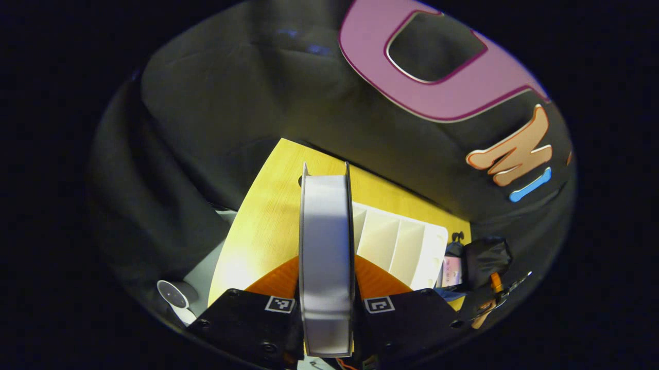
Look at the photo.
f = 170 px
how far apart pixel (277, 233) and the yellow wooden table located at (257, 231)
Around 5.1 cm.
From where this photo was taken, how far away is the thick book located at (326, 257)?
Around 10.6 cm.
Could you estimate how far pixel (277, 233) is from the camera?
Around 37.8 cm.
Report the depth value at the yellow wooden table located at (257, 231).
Around 36.3 cm.
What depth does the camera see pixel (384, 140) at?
Around 36.1 cm.
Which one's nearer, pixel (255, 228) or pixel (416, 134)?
Pixel (416, 134).
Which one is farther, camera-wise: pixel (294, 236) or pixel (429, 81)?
Pixel (294, 236).
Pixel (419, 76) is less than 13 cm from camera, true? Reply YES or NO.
NO.
